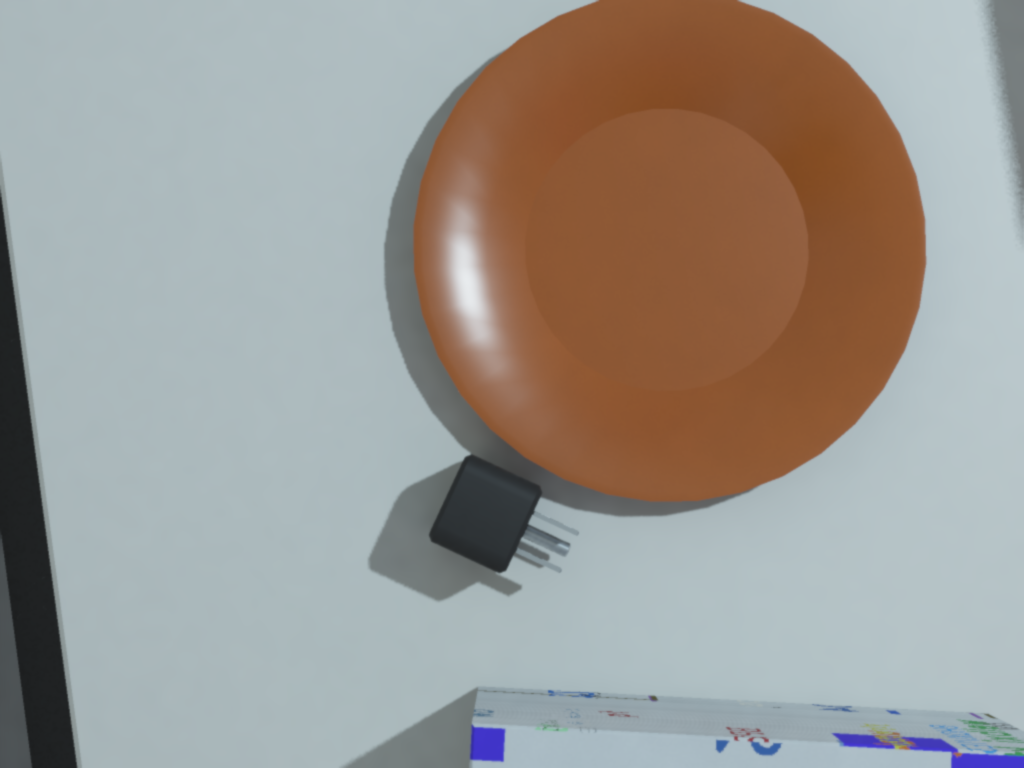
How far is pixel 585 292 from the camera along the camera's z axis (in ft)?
2.065

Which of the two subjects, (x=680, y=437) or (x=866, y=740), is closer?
(x=866, y=740)

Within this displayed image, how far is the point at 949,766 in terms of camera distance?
0.531 m

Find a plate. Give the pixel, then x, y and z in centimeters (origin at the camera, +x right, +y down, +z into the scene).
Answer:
(669, 247), at (5.1, -4.4, 63.0)

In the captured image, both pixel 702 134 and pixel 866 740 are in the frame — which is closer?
pixel 866 740

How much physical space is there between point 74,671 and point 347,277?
0.155 m

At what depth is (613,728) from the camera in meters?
0.538

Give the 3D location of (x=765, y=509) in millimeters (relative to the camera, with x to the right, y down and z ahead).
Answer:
(82, 41, 630)

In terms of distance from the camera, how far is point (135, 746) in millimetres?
627

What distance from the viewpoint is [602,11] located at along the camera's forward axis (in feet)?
2.039

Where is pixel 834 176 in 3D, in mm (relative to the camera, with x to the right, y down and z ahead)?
(104, -67, 625)

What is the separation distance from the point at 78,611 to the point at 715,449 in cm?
21.2

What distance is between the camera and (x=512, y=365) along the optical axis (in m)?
0.621

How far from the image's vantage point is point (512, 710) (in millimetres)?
567

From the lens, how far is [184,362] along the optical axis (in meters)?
0.633

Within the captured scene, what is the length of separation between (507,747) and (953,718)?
15.8 cm

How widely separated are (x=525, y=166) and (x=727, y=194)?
2.61 inches

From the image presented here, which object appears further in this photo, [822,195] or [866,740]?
[822,195]
